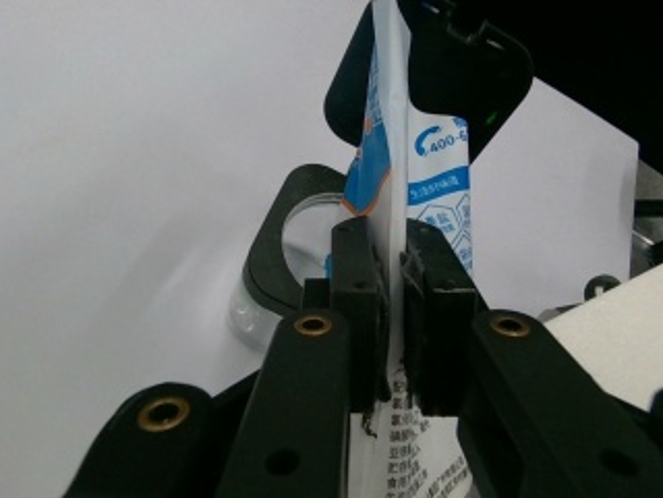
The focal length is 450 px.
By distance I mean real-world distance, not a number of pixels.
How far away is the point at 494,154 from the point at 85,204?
312mm

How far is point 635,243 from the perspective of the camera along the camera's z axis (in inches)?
16.85

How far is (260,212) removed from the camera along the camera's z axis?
0.948 ft

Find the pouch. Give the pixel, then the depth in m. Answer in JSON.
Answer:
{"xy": [431, 177], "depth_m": 0.132}

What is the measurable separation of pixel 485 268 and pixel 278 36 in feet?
0.807

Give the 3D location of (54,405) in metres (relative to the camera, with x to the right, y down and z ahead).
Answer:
(-0.129, 0.073, 0.210)

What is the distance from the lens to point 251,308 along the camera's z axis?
0.248 meters

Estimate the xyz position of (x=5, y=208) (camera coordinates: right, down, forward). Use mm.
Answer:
(-175, -22, 242)

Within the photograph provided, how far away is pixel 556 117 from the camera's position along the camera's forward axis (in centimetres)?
43.7

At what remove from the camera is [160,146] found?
11.31 inches

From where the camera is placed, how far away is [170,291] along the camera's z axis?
25.0 cm

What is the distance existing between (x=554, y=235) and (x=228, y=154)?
263 millimetres

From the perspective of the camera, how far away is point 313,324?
77mm

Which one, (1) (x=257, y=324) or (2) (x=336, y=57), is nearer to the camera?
(1) (x=257, y=324)

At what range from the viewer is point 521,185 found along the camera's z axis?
378 mm

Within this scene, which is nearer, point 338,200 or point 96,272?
point 338,200

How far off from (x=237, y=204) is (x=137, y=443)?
0.788ft

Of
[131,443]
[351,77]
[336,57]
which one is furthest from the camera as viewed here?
[336,57]
